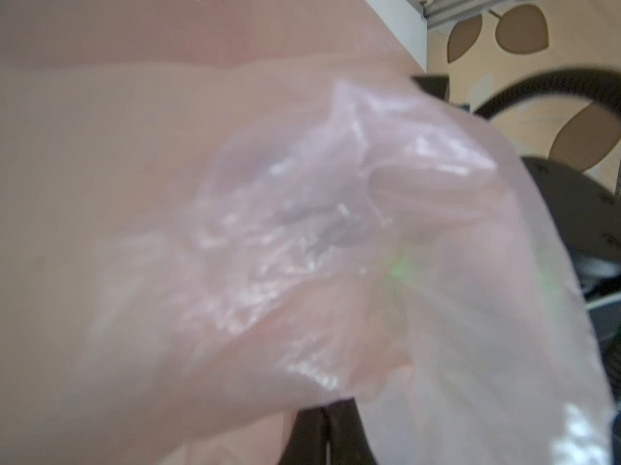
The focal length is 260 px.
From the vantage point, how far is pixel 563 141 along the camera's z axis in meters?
0.445

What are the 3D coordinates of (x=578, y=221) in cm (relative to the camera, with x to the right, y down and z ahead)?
(10.0, -0.4, 8.9)

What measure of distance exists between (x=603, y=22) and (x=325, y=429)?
2.225ft

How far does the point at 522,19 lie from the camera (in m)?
0.448

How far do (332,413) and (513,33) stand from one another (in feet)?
2.219

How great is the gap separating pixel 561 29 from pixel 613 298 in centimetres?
58.3

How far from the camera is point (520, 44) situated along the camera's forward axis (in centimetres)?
45.8

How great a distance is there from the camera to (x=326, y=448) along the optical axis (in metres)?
0.066

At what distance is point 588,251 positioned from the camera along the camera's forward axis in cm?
8.1

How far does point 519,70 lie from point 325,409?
2.150 feet

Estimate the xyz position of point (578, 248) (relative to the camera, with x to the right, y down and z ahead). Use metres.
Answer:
(0.092, 0.005, 0.082)

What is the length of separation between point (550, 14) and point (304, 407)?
684 millimetres

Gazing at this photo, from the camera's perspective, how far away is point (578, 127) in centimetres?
42.7

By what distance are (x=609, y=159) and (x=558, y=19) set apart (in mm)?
244

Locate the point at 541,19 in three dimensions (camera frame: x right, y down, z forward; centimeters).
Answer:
(41.6, -35.9, 43.2)

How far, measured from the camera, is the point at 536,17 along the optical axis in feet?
1.427

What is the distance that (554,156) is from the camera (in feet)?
1.503

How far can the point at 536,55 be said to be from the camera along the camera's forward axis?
0.447 m
